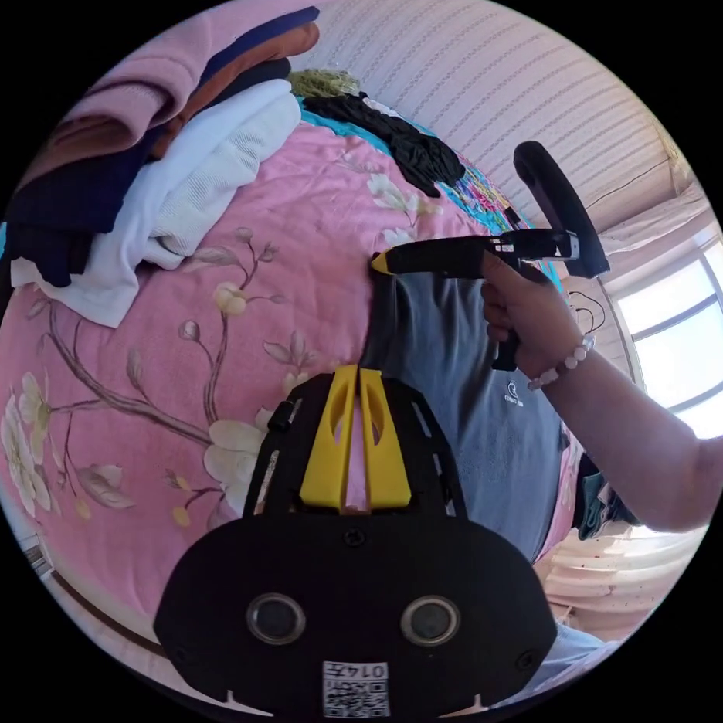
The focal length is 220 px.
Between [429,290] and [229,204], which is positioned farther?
[429,290]

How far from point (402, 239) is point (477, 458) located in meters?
0.316

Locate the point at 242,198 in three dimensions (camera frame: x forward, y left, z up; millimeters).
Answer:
(182, 133, 182)

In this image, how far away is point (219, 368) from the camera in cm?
13.2

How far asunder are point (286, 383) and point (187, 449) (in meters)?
0.087

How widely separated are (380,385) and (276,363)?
0.087 meters

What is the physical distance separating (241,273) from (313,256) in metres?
0.074

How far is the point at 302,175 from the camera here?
228mm

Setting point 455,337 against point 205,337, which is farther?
point 455,337

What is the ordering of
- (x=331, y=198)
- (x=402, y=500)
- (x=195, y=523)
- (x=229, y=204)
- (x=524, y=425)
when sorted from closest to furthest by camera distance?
1. (x=402, y=500)
2. (x=195, y=523)
3. (x=229, y=204)
4. (x=331, y=198)
5. (x=524, y=425)

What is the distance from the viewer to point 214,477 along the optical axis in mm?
114

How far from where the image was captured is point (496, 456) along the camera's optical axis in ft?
0.805

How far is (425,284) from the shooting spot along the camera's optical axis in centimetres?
27.4

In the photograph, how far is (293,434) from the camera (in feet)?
0.257

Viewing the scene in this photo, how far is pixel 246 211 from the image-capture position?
0.589 ft

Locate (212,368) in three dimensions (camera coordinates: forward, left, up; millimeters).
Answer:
(130, 103, -5)

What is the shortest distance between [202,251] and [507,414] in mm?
427

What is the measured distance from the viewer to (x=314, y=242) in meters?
0.208

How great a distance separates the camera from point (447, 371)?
245mm

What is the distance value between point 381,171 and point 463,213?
0.919 feet

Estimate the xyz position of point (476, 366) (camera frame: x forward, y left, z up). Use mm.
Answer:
(277, -161, -6)

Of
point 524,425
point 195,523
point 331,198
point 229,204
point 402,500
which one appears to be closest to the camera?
point 402,500

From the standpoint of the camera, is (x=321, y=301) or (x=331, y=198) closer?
(x=321, y=301)
